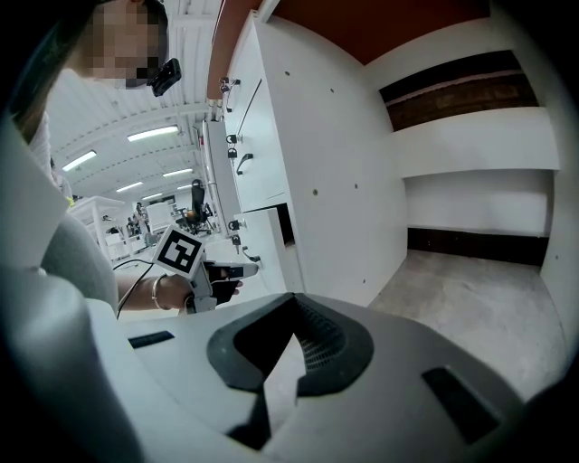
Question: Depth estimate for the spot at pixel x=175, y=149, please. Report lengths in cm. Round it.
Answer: Close to 306 cm.

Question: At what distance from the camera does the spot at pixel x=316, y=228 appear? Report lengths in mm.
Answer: Approximately 177 mm.

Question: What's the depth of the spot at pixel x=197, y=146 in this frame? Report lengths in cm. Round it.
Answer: It's roughly 324 cm from the lens.

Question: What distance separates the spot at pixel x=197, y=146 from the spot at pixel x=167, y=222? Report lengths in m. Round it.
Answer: Estimated: 2.71 m.

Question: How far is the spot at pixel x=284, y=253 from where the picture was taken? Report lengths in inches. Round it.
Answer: I'd estimate 7 in.

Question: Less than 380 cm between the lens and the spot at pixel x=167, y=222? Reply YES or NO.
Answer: YES

